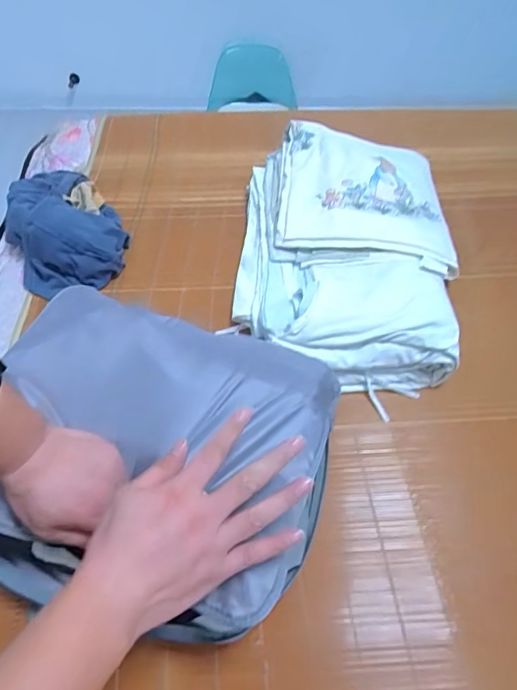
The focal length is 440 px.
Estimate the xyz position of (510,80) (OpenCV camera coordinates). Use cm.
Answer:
(77.1, -80.9, 135.4)

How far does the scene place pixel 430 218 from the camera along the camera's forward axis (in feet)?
2.502

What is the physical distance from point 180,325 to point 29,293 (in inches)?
13.62

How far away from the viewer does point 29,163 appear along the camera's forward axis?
0.974 meters

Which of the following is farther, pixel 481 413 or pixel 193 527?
pixel 481 413

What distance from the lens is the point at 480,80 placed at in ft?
4.476

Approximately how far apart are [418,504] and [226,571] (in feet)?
1.000

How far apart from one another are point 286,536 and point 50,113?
2266mm

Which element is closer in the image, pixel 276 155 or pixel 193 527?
pixel 193 527

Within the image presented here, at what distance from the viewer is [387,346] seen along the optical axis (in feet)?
1.998

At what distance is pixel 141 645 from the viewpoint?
0.477m

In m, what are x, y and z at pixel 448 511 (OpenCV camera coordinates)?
(0.236, 0.207, 0.551)

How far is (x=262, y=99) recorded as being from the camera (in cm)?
172.3

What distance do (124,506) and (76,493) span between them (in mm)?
80

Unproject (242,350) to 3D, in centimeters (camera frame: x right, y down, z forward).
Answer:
(-2.0, 0.6, 55.0)

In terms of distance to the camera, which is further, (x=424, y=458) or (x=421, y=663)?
(x=424, y=458)

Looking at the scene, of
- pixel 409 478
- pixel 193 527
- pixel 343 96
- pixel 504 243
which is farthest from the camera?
pixel 343 96

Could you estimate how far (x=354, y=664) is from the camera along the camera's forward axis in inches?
18.68

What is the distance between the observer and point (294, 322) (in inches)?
23.91

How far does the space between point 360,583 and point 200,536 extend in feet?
0.882

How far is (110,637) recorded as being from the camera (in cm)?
30.1

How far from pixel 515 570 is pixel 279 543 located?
0.327 meters

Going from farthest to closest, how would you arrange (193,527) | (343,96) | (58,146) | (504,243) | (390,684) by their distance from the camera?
1. (343,96)
2. (58,146)
3. (504,243)
4. (390,684)
5. (193,527)
